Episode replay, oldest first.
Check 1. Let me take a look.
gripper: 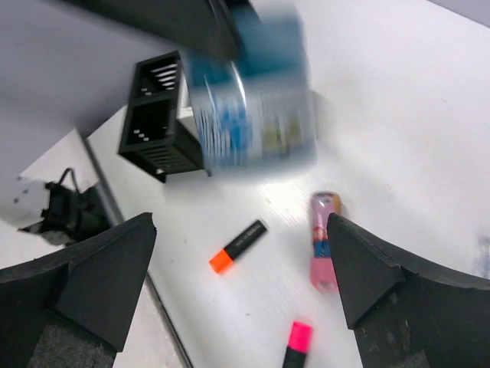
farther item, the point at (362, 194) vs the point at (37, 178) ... point at (37, 178)
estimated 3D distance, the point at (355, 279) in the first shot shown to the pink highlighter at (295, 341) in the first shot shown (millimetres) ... 332
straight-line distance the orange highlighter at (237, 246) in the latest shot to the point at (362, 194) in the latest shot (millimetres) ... 206
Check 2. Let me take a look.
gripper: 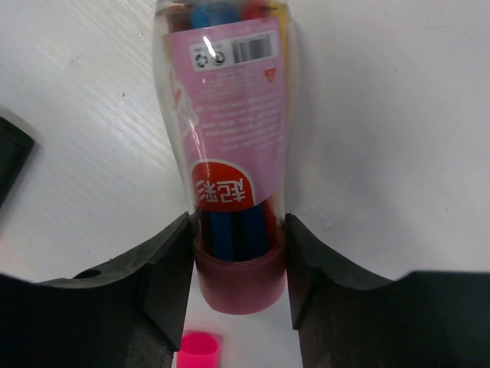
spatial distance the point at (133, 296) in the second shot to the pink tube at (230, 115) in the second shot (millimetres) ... 56
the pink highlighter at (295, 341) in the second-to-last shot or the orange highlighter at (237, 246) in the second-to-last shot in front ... pink highlighter
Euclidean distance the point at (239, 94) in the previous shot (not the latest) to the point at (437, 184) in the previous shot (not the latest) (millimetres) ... 398
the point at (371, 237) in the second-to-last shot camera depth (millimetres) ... 108
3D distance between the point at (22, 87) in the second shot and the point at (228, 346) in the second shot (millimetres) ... 184
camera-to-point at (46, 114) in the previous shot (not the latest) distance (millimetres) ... 673
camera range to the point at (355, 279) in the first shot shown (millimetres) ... 109
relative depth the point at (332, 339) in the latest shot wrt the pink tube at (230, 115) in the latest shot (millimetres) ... -29
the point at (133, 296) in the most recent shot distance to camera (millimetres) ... 69
